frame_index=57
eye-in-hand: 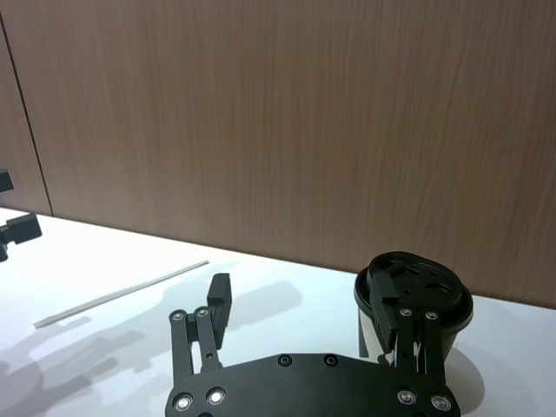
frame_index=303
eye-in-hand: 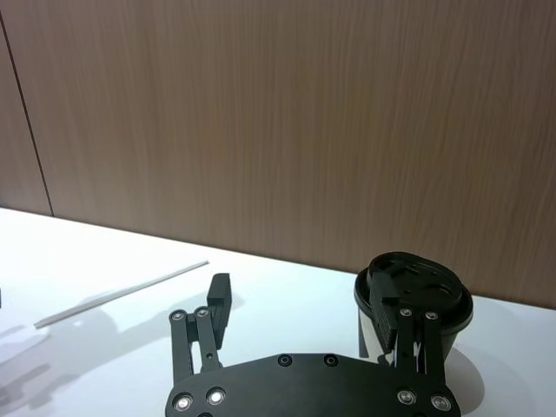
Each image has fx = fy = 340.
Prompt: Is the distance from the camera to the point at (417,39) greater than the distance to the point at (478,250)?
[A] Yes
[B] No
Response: B

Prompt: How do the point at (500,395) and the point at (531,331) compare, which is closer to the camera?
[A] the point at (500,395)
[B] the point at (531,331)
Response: A

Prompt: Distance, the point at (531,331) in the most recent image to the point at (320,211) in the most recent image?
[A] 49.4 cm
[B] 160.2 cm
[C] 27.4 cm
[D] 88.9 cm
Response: C

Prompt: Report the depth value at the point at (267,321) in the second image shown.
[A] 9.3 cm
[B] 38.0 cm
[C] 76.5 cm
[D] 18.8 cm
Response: B

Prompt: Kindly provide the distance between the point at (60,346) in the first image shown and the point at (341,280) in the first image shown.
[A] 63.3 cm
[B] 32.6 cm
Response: B

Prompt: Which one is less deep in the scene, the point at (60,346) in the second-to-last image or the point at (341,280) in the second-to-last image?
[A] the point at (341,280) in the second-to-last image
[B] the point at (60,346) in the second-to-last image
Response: B

